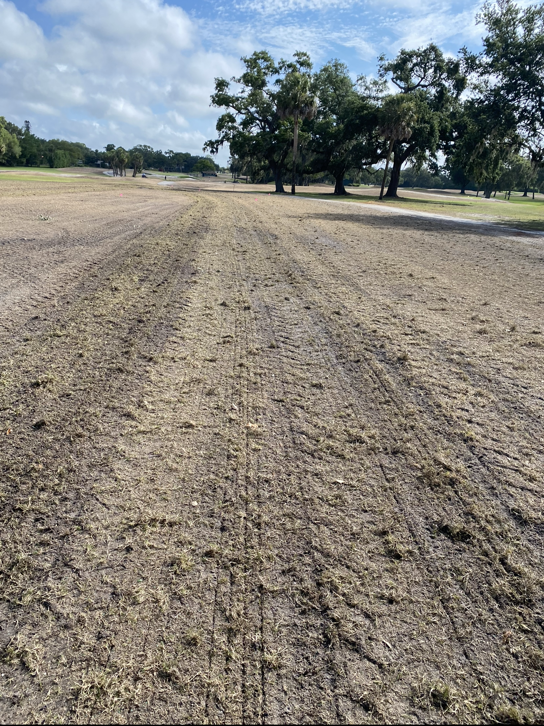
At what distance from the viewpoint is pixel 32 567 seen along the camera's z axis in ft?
6.16

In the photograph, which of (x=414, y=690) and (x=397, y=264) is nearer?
(x=414, y=690)

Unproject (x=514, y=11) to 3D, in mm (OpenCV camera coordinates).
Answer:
(12617, -18231, 21984)

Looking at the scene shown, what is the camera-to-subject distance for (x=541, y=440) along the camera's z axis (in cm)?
298

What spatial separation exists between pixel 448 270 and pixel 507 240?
6.71 meters

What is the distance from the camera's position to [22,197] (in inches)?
658

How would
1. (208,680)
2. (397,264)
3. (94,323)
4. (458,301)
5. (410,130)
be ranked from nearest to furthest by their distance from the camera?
(208,680) → (94,323) → (458,301) → (397,264) → (410,130)

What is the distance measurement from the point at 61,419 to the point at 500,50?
28.8 m

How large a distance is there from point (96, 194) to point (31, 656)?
24.9 m

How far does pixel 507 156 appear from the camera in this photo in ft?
84.3

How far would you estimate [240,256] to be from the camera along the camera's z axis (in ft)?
27.3

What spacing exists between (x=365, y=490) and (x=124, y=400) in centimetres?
187

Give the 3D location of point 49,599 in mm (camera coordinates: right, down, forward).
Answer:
(-921, 978, 1749)

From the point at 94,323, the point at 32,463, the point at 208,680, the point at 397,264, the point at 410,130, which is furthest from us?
the point at 410,130

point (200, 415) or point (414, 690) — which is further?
point (200, 415)

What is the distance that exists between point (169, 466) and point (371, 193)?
59.8m

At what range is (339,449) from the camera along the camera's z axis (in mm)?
2787

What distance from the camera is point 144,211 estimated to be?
14.9 meters

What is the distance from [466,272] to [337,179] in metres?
44.8

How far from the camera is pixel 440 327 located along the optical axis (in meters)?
5.07

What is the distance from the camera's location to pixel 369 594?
1.84 meters

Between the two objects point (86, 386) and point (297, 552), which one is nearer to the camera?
point (297, 552)

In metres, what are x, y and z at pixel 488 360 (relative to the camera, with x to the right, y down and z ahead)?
(2.16, -0.03, 4.21)
